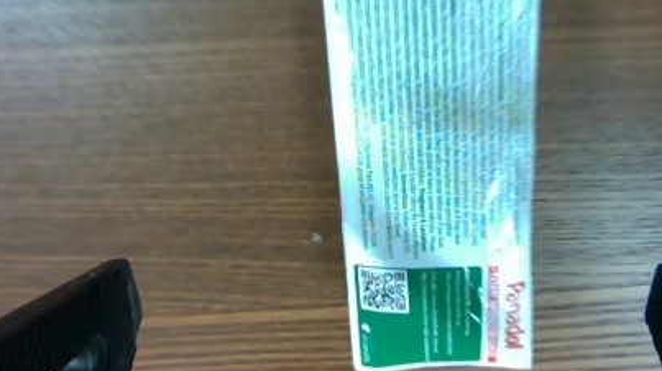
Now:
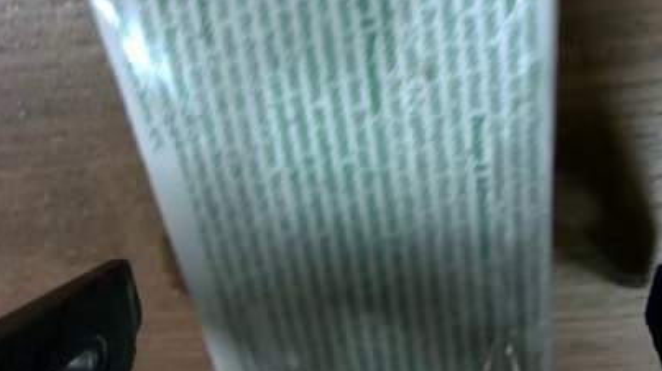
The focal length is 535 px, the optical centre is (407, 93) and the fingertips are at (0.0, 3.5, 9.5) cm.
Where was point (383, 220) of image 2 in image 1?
[450, 76]
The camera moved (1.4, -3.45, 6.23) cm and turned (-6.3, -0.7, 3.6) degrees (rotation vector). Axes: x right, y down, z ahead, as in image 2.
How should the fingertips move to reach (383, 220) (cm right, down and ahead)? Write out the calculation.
In image 1: (450, 76)
Lens distortion: small
Corrected for the turn = (450, 76) rotated by (6.3, 0.7, -3.6) degrees = (454, 14)
Parallax in y = 14 − 220 = -206 px
Pixels from centre = 14 − 93 = -79 px
Depth = (focal length × move down − pixels from centre × move ahead) ÷ parallax = (535 × (-3.45) − (-79) × 6.23) ÷ (-206) = (-1845.75 − (-492.17)) ÷ (-206) = -1353.58 ÷ (-206) = 6.6 cm
Right of the camera = (x − centre x) × depth ÷ focal length = (383 − 407) × 6.6 ÷ 535 = -0.3 cm
Down from the camera = (y − centre y) × depth ÷ focal length = (220 − 93) × 6.6 ÷ 535 = 1.6 cm
From the fingertips = (right, down, depth) − fingertips = (-0.3, 1.6, 6.6) − (0.0, 3.5, 9.5) = (-0.3, -1.9, -2.9) cm
If I closed now, would that point be between the fingertips? no
